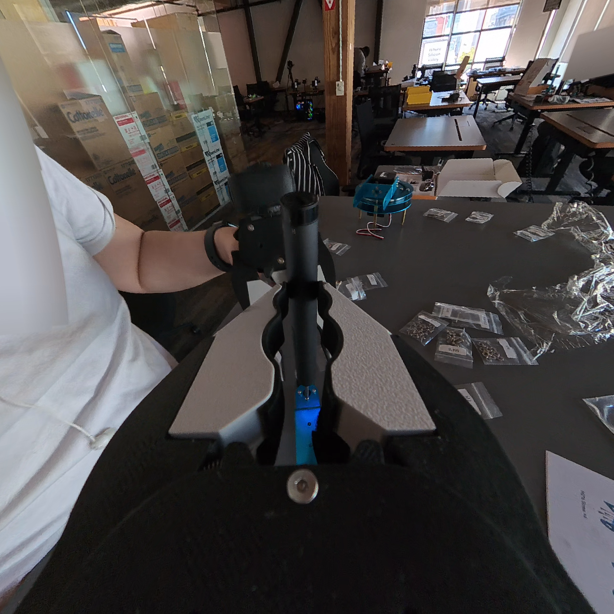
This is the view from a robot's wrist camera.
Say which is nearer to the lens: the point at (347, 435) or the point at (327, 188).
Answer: The point at (347, 435)
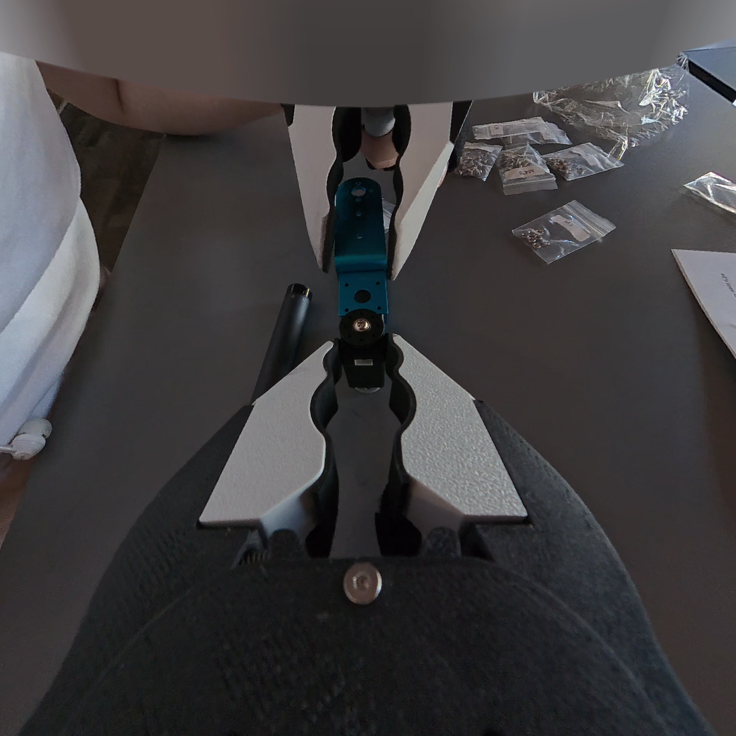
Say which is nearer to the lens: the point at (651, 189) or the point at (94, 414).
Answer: The point at (94, 414)
